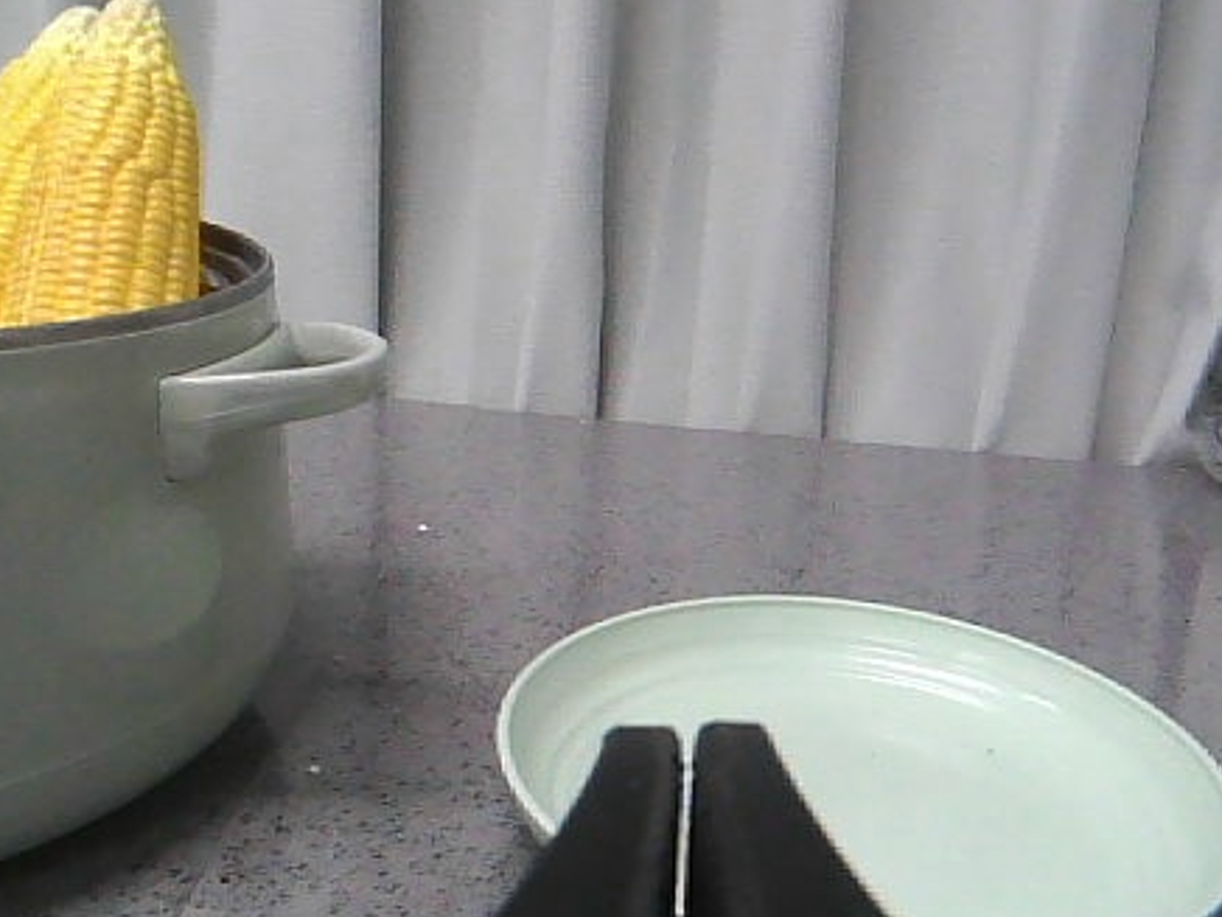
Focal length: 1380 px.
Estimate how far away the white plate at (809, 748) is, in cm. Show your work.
Physical size ≈ 19.6 cm
Opposite edges: (550, 648), (1217, 907)
Apparent size = √((1217 − 550)² + (907 − 648)²) = 716 px
Distance = focal length × physical size / apparent size = 1380 × 19.6 / 716 = 37.8 cm
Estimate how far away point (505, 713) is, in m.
0.377
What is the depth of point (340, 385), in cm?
33.3
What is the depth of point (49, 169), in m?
0.385
